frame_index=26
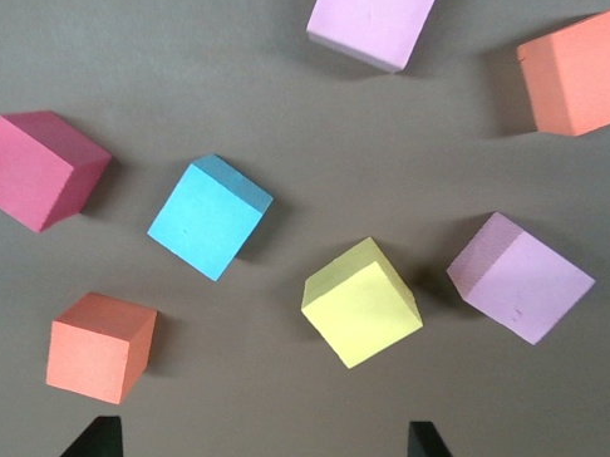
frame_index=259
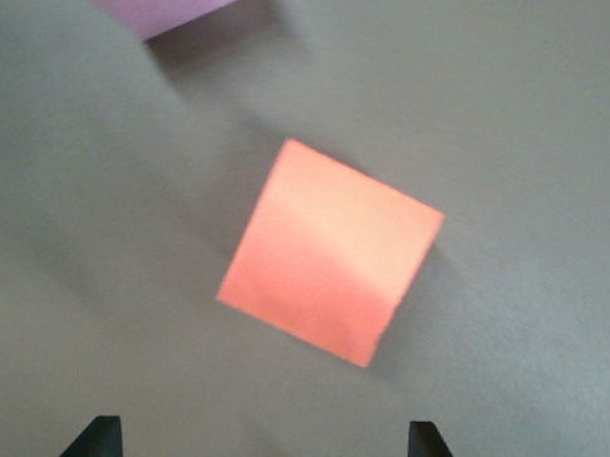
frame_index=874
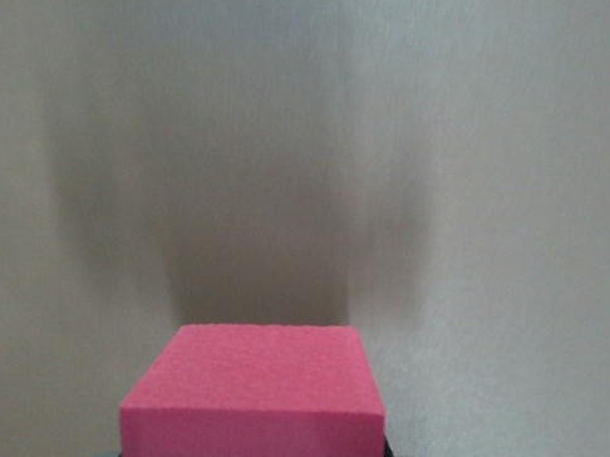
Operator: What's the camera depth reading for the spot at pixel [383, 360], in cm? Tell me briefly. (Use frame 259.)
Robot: 23.2 cm or so.
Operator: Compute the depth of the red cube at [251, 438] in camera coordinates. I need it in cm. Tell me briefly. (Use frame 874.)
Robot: Roughly 10.3 cm.
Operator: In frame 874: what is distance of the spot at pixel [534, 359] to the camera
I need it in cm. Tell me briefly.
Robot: I'd say 18.6 cm.
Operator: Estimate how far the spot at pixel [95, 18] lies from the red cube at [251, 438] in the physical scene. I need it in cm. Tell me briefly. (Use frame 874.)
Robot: Approximately 16.7 cm.
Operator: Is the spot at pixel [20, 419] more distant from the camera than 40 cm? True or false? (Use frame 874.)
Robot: false
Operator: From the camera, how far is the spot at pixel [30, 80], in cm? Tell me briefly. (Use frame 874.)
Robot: It's 19.3 cm away.
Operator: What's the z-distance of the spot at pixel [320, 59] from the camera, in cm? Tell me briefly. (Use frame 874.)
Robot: It's about 18.3 cm away.
